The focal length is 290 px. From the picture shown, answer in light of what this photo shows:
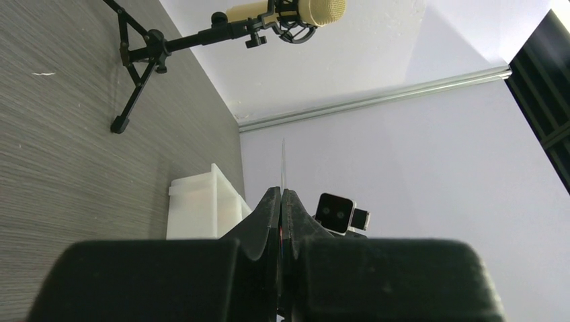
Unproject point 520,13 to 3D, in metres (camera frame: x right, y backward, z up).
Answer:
(0.633, -0.772, 0.398)

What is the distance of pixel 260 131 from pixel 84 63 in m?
0.737

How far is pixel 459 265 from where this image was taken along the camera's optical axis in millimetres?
32

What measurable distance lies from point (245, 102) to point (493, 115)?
0.793 m

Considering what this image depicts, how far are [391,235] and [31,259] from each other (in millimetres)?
799

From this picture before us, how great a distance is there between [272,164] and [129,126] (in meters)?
0.628

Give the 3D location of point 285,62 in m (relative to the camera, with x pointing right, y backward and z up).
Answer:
(0.001, -0.803, 0.275)

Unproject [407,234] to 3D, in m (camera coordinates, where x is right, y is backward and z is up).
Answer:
(0.349, -0.822, -0.207)

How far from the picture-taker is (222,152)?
763 millimetres

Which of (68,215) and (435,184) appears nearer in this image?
(68,215)

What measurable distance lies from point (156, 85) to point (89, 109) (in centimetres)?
17.5

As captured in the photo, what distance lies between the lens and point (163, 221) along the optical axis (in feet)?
1.367

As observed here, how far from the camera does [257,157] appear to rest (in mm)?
1007

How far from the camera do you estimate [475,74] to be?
96.4 cm

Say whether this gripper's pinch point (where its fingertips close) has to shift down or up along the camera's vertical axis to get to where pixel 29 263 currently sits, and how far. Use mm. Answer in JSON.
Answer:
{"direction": "down", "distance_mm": 61}

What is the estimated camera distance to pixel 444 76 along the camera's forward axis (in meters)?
0.966

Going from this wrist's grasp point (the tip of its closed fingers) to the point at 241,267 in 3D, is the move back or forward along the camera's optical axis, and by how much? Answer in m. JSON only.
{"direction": "back", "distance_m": 0.108}

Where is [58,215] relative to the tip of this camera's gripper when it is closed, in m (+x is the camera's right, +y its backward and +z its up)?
(-0.198, -0.105, -0.029)

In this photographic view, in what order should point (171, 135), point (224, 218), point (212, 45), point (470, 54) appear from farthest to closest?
point (470, 54)
point (212, 45)
point (224, 218)
point (171, 135)

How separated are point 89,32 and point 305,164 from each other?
712 mm

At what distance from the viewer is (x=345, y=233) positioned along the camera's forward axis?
33.5 centimetres

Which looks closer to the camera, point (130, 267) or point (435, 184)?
point (130, 267)

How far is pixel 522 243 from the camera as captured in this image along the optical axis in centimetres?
75.9

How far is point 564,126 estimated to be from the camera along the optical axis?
2430 millimetres

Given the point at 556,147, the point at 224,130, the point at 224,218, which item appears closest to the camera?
the point at 224,218

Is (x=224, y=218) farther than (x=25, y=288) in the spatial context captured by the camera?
Yes

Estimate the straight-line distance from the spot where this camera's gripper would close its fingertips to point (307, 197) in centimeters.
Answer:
78.0
